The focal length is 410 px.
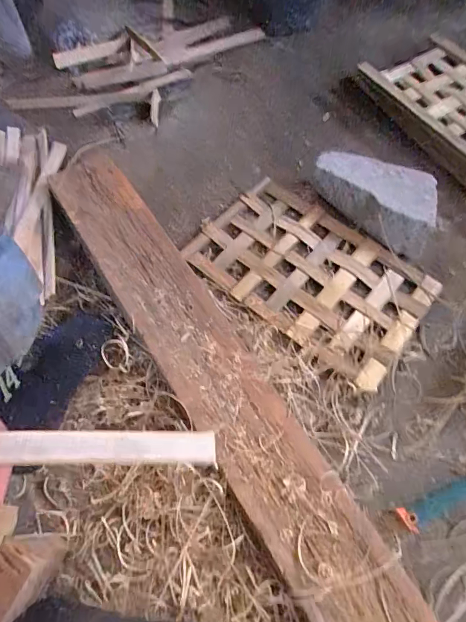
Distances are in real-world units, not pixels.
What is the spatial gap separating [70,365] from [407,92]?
788 millimetres

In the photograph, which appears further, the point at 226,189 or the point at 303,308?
the point at 226,189

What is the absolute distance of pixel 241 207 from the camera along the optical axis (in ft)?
2.284

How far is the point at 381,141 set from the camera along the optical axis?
2.434 ft

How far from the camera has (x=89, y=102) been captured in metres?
0.775

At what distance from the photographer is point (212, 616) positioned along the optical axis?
44.8cm

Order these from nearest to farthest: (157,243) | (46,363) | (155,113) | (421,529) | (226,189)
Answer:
(421,529), (46,363), (157,243), (226,189), (155,113)

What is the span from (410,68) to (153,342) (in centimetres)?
71.4

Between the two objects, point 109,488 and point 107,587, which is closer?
point 107,587

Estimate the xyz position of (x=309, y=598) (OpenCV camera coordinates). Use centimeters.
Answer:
(7.8, 29.2, 41.8)

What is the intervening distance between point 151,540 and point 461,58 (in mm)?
1013

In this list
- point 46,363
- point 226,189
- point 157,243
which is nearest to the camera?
point 46,363

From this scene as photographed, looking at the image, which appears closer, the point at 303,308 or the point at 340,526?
the point at 340,526

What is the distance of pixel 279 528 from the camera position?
1.477 ft

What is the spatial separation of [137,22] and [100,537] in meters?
0.979

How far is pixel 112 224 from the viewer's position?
0.629 metres

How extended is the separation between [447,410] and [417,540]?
0.169 m

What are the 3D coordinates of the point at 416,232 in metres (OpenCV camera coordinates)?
(0.282, -0.121, 0.631)

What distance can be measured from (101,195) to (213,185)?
193 mm

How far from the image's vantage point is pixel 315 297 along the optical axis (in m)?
0.625

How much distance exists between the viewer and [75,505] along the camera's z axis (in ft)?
1.638

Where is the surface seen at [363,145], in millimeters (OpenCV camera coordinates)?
(245, -310, 772)

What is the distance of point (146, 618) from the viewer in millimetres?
443
